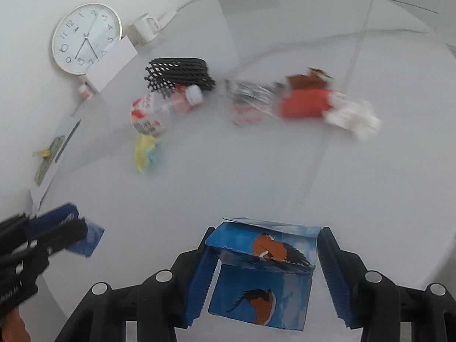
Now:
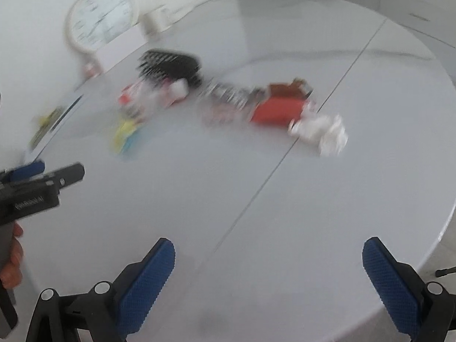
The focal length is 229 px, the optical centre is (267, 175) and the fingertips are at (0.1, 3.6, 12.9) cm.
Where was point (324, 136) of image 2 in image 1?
[358, 121]
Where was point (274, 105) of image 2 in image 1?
[299, 97]
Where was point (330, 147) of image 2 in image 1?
[366, 132]
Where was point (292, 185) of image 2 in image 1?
[339, 173]
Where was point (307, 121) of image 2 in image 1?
[337, 109]
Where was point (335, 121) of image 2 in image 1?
[364, 105]
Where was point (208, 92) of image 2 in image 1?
[232, 93]
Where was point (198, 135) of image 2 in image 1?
[228, 138]
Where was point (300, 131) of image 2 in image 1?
[334, 119]
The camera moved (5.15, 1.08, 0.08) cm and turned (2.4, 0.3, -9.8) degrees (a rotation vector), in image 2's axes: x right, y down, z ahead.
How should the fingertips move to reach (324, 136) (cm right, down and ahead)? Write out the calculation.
Same point in image 1: (358, 121)
Lens distortion: too large to triangulate
Estimated depth ≈ 26.3 cm
Right of the camera ≈ 6.8 cm
Down from the camera ≈ -4.7 cm
From the fingertips = (right, down, depth) - fingertips = (6.8, -4.7, 26.3) - (0.1, 3.6, 12.9) = (6.7, -8.3, 13.4) cm
Between the fingers? no
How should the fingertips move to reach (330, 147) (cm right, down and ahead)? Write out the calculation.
Same point in image 1: (366, 132)
Lens distortion: too large to triangulate
Estimated depth ≈ 26.5 cm
Right of the camera ≈ 7.5 cm
Down from the camera ≈ -3.4 cm
From the fingertips = (right, down, depth) - fingertips = (7.5, -3.4, 26.5) - (0.1, 3.6, 12.9) = (7.4, -7.0, 13.6) cm
Between the fingers? no
